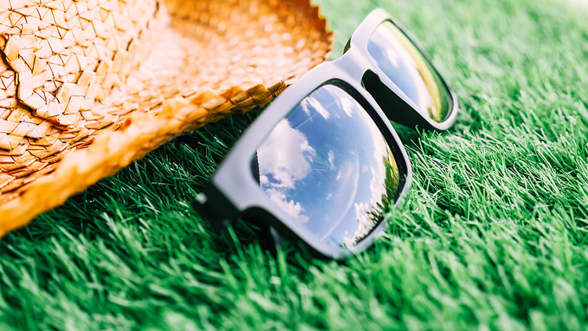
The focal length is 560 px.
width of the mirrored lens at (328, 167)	51 mm.
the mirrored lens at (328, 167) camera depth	191 mm.
